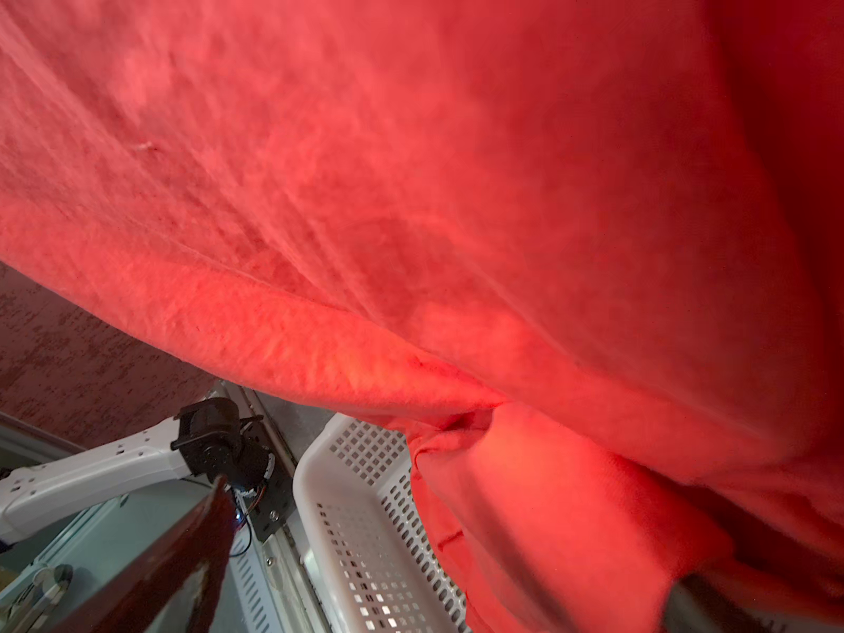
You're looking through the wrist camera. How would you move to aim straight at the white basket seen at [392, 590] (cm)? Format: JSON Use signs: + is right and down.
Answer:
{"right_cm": -0.7, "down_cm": 27.5}
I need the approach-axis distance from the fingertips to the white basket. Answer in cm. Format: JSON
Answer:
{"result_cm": 12.3}
